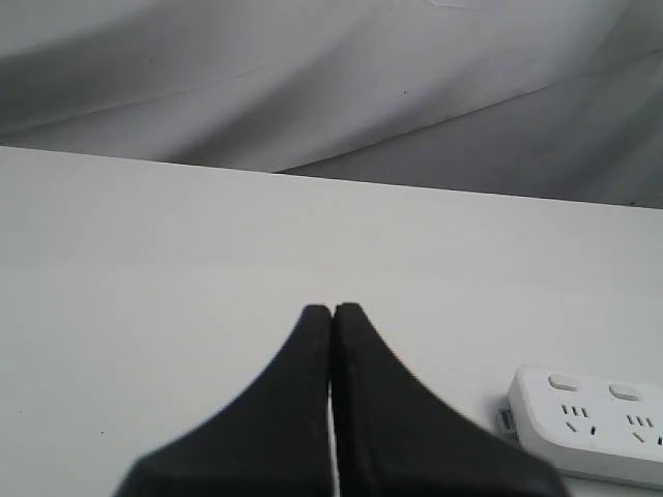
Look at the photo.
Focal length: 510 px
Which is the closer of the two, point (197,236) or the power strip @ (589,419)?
Should be the power strip @ (589,419).
